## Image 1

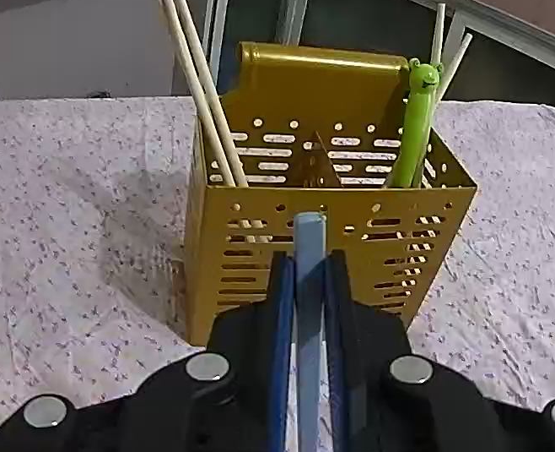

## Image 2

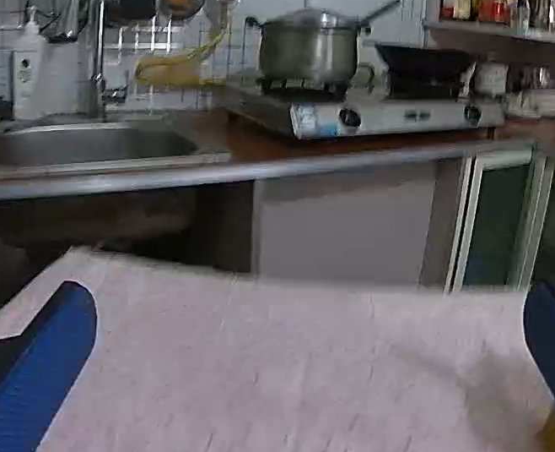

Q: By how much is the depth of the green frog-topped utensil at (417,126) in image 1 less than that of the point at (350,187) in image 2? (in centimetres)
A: 87.0
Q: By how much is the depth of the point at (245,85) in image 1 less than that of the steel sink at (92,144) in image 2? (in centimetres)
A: 75.9
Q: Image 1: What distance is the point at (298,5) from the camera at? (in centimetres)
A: 144.5
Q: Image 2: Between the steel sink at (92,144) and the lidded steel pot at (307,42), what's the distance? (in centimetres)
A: 54.4
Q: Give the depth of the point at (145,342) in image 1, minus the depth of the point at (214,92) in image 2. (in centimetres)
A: -116.3
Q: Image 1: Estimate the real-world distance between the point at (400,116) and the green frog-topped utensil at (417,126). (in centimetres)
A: 1.9
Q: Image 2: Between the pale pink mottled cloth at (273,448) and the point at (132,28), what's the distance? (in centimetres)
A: 120.1
